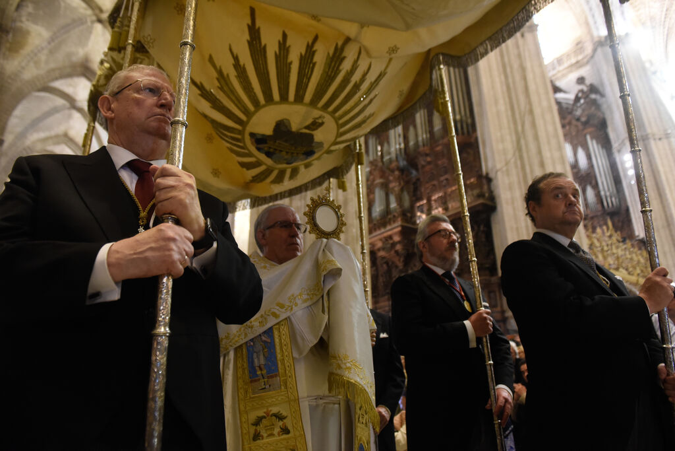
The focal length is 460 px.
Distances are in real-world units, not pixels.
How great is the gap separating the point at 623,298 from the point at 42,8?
283 inches

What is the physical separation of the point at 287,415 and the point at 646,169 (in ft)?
33.7

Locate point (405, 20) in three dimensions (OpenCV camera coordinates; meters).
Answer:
(0.32, -0.96, 2.18)

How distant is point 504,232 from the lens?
353 inches

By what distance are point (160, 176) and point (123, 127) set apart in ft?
1.32

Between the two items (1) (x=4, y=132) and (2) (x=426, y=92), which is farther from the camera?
(1) (x=4, y=132)

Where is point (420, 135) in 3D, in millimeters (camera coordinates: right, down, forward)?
(2250, -2419, 12531)

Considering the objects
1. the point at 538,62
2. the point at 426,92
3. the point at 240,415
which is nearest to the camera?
the point at 240,415

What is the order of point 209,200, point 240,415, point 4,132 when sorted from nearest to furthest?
point 209,200 < point 240,415 < point 4,132

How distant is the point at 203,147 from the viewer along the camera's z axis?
3.47m

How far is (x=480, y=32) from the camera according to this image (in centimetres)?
277

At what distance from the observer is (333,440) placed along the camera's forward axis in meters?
1.95

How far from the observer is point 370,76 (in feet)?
8.95

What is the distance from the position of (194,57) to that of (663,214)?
9.52 metres

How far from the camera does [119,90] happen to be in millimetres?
1422

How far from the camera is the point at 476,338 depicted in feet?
7.64

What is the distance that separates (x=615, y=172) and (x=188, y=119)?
10.9 m

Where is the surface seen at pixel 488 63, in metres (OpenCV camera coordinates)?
(3.09, -3.31, 9.48)

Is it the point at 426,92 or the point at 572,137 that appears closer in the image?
the point at 426,92

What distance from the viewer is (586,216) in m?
10.5

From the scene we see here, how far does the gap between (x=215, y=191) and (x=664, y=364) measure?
303 cm

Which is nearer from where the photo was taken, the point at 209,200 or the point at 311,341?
the point at 209,200

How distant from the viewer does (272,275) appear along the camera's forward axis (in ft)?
7.19
